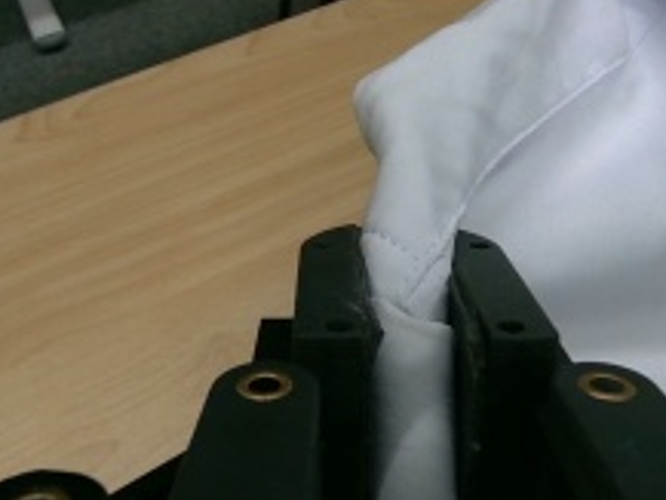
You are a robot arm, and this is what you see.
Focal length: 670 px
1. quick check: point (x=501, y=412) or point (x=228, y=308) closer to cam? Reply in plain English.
I'd say point (x=501, y=412).
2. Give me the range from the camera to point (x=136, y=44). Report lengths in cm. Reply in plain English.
Somewhere near 149.4 cm.
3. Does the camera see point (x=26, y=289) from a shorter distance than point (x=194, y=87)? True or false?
True.
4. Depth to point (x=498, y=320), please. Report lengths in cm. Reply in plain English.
It's 7.9 cm away.
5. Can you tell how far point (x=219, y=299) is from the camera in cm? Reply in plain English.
About 25.3 cm from the camera.
